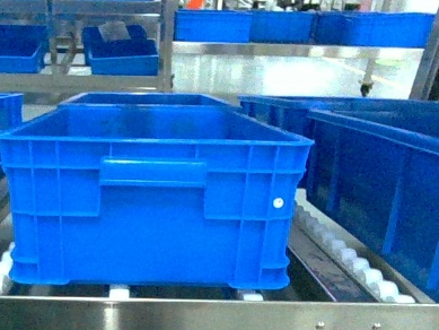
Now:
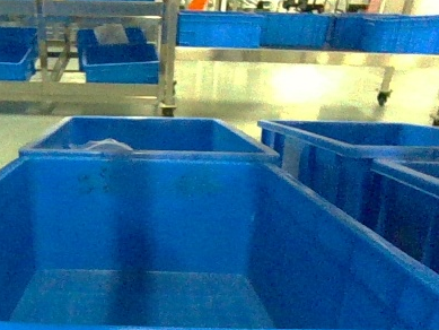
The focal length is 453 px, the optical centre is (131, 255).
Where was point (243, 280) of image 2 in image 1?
hidden
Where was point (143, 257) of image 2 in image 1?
hidden
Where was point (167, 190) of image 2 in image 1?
[162, 131]
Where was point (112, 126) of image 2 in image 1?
[119, 99]
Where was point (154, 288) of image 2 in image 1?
hidden
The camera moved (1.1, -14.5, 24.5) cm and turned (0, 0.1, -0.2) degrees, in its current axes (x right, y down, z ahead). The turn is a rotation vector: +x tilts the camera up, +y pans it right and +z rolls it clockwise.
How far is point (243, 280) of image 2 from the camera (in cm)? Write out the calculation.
Match in image 1: hidden, so can't triangulate
Estimated depth ≈ 61.4 cm
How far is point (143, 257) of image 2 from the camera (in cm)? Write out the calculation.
Match in image 1: hidden, so can't triangulate
Estimated depth ≈ 62.4 cm
